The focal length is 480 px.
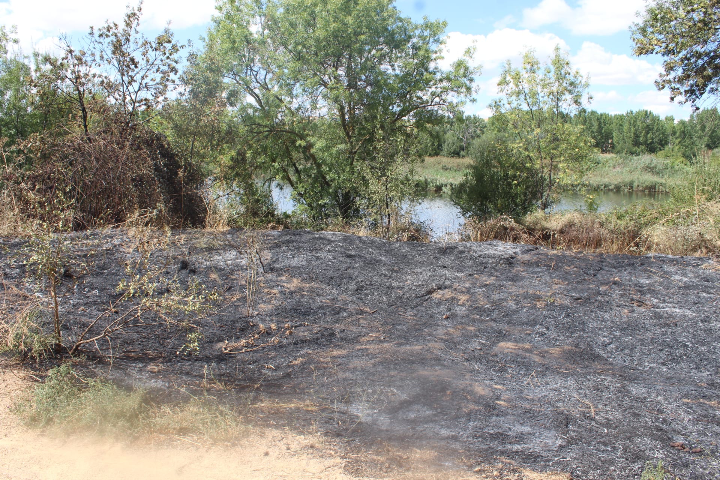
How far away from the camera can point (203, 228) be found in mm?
9906

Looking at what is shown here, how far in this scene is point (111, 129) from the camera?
9641 millimetres

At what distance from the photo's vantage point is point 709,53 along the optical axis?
10.6 meters

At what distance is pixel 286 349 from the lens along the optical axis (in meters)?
4.71

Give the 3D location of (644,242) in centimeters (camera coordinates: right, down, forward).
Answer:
(620, 6, 1040)

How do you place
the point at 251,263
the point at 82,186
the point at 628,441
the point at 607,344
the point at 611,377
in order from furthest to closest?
the point at 82,186 > the point at 251,263 > the point at 607,344 > the point at 611,377 > the point at 628,441

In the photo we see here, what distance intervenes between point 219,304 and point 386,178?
25.1 ft

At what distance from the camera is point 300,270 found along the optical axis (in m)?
6.96

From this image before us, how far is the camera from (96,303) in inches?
213

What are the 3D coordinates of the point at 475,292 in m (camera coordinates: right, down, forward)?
(1.66, 0.75, 6.84)

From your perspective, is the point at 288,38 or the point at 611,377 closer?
the point at 611,377

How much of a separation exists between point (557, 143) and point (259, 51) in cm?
1005

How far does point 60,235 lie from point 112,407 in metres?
1.51

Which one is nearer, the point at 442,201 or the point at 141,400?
the point at 141,400

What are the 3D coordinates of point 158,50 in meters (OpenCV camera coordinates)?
(-4.64, -4.36, 11.00)

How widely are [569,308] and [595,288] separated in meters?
0.99

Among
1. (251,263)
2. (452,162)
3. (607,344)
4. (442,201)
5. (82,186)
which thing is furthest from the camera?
(452,162)

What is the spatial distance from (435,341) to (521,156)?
1237cm

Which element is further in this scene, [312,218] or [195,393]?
[312,218]

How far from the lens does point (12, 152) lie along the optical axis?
1194 cm

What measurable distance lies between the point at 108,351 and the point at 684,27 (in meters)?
12.7

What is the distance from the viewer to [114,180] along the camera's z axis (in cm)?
884

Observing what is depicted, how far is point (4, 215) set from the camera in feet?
25.8
